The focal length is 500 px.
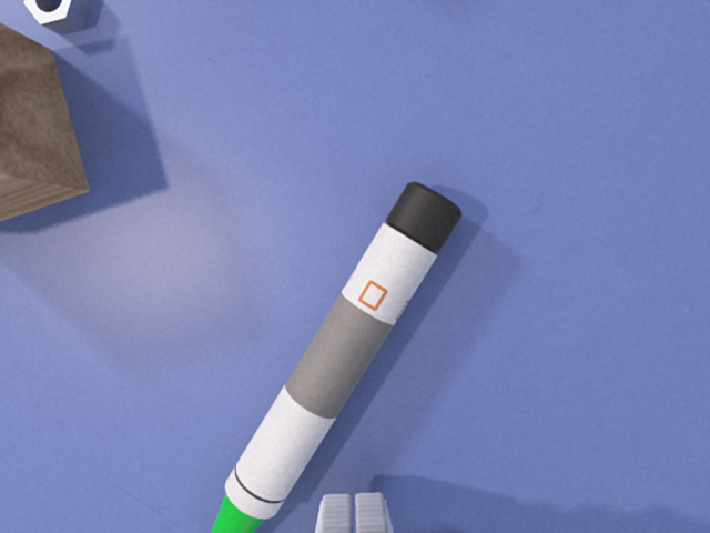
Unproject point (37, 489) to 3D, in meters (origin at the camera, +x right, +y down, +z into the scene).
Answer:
(-0.090, 0.063, 0.142)

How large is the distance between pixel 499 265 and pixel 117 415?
10.9cm

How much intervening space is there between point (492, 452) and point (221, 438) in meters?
0.069

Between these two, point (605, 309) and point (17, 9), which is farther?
point (17, 9)

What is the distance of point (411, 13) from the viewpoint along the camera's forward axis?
123 mm

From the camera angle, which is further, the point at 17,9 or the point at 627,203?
the point at 17,9

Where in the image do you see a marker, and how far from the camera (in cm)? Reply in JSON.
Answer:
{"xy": [337, 356], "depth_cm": 11.2}

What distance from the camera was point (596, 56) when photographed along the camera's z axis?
116 millimetres

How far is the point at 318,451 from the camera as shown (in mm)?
129

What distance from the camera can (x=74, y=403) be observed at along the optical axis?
139mm

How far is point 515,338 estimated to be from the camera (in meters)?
0.120

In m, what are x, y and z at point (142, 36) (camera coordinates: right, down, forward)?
(-0.057, -0.061, 0.134)

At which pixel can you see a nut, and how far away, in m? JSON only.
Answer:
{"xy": [62, 17], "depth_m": 0.130}

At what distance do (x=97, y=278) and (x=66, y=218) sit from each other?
0.062ft

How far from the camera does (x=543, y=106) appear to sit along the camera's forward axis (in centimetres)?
11.8

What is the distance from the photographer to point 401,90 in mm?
123

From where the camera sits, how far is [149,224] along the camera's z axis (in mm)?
135

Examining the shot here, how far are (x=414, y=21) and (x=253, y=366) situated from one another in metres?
0.095
